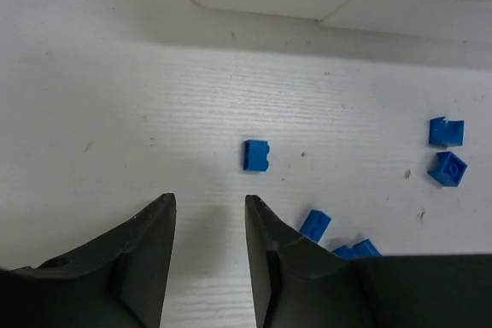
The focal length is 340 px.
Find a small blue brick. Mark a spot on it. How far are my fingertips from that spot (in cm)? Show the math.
Where the fingertips would meet: at (214, 201), depth ≈ 14.9 cm
Small blue brick: at (448, 171), depth ≈ 19.8 cm
Forward = object depth - fingertip depth = 19.8 - 14.9 = 4.9 cm
Right of the fingertips ≈ 13.8 cm
Down from the fingertips ≈ -1.3 cm
Distance = sqrt(forward^2 + right^2 + down^2) = sqrt(4.9^2 + 13.8^2 + (-1.3)^2) = 14.7 cm
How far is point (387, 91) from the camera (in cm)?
19.8
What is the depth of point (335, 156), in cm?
18.8
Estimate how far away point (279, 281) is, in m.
0.060
